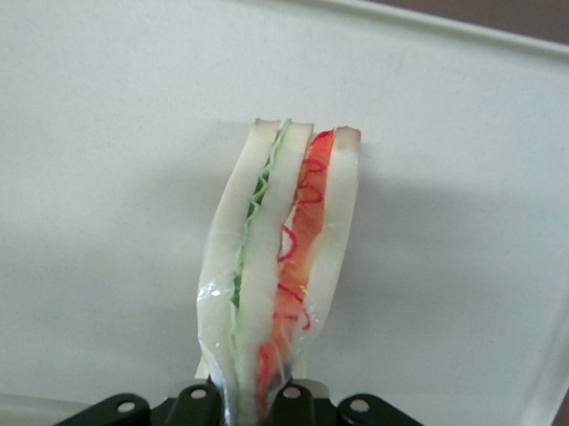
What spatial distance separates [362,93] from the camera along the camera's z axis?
0.202m

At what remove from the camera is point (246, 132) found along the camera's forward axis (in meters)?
0.206

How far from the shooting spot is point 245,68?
0.652ft

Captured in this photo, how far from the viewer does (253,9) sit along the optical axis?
192 millimetres

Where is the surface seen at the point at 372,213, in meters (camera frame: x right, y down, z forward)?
(0.047, 0.000, 0.218)

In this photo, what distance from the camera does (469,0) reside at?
0.192 m

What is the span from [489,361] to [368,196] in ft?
0.435

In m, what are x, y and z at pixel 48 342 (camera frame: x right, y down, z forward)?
(-0.139, 0.076, 0.235)

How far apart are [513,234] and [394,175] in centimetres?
7.7

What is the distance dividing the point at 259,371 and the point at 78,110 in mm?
160

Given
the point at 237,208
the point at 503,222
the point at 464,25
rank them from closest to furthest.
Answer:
the point at 237,208
the point at 464,25
the point at 503,222

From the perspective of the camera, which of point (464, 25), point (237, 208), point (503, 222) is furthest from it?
point (503, 222)

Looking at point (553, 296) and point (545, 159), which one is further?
point (553, 296)

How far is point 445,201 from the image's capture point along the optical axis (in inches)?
8.55

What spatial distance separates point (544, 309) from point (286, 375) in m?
0.191

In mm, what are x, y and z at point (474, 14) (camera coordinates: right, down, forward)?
(89, -94, 194)

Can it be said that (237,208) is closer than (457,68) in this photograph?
Yes

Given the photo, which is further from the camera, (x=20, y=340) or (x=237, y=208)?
(x=20, y=340)

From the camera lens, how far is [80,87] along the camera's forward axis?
0.199 m

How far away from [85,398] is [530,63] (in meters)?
0.311

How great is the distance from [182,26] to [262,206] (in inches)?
4.31

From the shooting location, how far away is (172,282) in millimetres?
226

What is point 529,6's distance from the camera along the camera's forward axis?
0.194m
